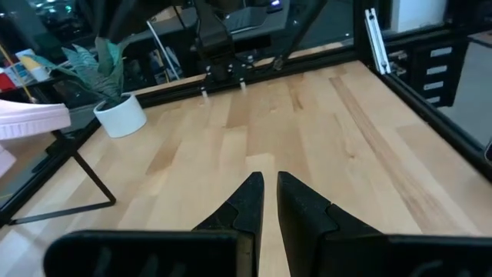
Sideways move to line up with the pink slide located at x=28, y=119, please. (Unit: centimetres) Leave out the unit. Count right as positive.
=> -22.3
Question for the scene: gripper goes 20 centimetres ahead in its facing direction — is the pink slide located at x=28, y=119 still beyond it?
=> no
